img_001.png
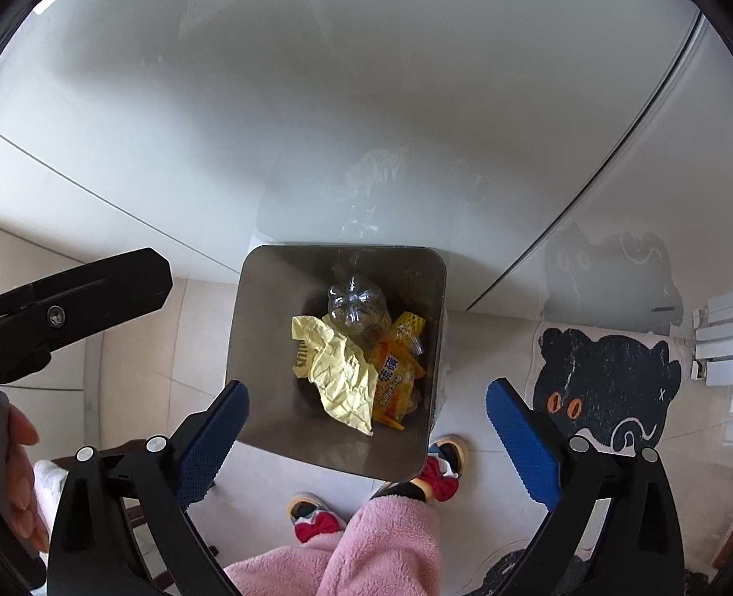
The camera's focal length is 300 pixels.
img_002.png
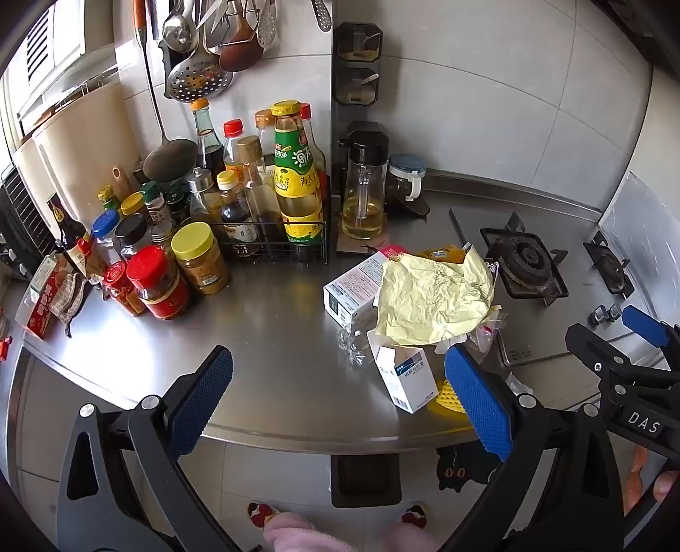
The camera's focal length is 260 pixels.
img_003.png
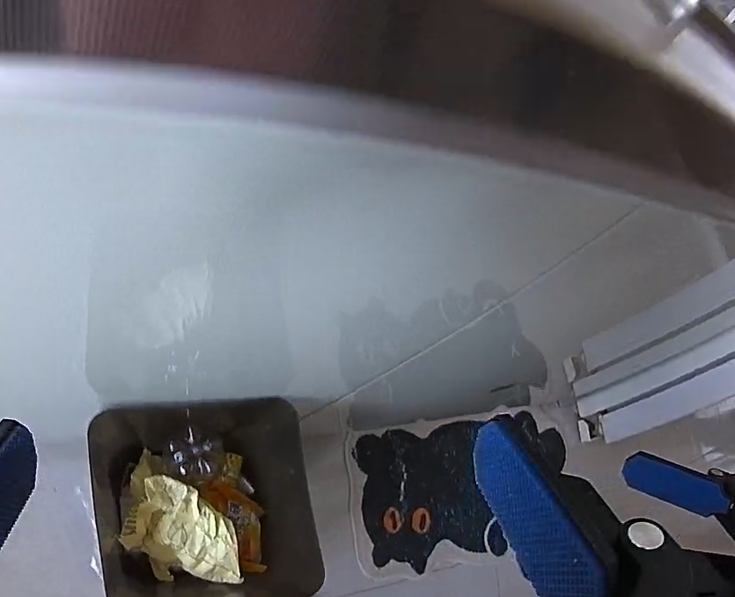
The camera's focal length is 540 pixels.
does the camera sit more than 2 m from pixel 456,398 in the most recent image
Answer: No.
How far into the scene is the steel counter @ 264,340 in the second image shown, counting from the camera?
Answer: Approx. 0.366 m.
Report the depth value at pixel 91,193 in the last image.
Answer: Approx. 0.160 m.
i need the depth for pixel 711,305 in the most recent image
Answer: Approx. 0.883 m.
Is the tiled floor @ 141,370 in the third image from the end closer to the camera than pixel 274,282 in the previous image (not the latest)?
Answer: No.
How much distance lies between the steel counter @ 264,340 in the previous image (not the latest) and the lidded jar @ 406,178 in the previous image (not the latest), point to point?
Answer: Approx. 0.419 m.
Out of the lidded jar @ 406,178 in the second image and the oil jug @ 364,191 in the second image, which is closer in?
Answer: The oil jug.
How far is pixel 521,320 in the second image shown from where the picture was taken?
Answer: Approx. 0.376 m.
